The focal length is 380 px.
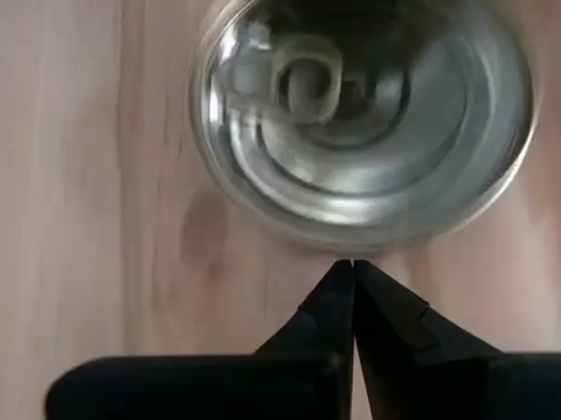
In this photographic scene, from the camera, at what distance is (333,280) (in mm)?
89

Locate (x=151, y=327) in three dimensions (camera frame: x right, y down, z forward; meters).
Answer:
(-0.042, 0.038, 0.128)

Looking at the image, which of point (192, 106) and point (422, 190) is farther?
point (192, 106)

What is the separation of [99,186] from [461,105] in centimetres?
13.1

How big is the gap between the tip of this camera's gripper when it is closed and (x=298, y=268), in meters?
0.024

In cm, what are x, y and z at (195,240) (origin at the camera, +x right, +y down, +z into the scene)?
(-2.9, 1.1, 13.3)

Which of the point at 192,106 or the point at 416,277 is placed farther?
the point at 192,106

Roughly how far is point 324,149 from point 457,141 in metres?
0.044

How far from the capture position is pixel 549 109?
12.4 centimetres

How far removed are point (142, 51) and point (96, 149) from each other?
44 mm

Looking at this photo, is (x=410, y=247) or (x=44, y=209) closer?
(x=410, y=247)

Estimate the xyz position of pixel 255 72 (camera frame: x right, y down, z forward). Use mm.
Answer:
(-8, -47, 131)

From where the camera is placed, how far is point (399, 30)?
0.418ft

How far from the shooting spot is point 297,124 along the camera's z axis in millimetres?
127

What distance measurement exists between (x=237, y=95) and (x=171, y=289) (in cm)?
6.9

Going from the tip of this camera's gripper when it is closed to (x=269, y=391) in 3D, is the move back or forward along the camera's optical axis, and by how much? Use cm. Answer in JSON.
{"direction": "back", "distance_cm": 7.2}

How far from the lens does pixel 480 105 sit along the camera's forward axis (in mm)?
119

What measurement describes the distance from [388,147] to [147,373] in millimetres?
104

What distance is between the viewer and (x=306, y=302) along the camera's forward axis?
7.7cm

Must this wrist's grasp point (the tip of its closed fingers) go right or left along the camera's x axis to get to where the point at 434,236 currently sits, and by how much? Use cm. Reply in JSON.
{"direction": "right", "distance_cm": 2.8}

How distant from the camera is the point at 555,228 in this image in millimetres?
113

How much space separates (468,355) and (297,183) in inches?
3.11

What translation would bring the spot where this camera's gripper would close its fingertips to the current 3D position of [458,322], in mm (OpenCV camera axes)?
(33, 16, 4)

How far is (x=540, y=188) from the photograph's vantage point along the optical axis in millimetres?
117

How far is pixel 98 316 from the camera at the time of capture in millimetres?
132
